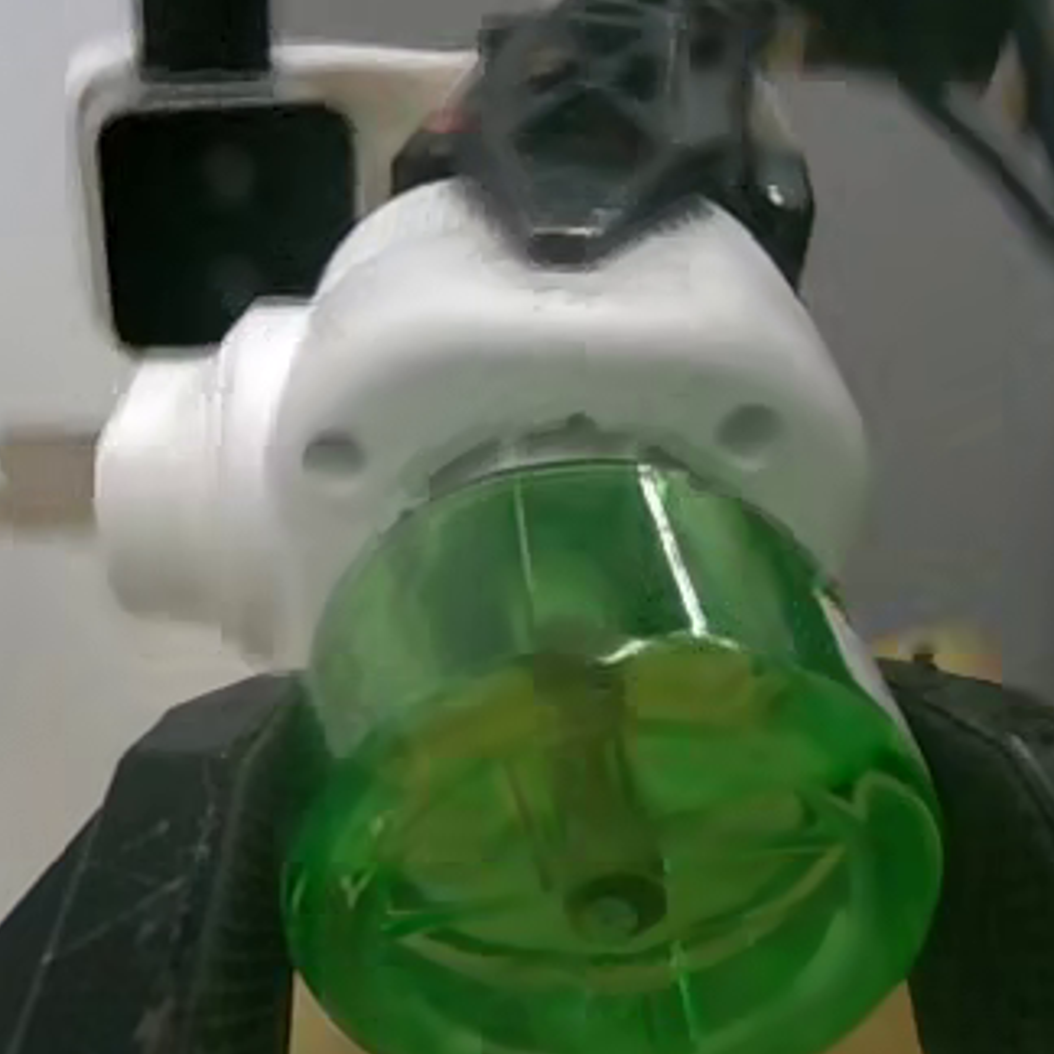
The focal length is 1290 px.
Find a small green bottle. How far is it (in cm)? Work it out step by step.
Location: (616, 860)
Opposite edges: (320, 790), (932, 790)
Apparent size = 932 - 320 = 612 px
Actual size ≈ 3.6 cm
Distance = focal length * actual size / apparent size = 1290 * 3.6 / 612 = 7.6 cm
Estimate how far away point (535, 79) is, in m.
0.121
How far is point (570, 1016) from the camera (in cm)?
8.5
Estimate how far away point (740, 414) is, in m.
0.105
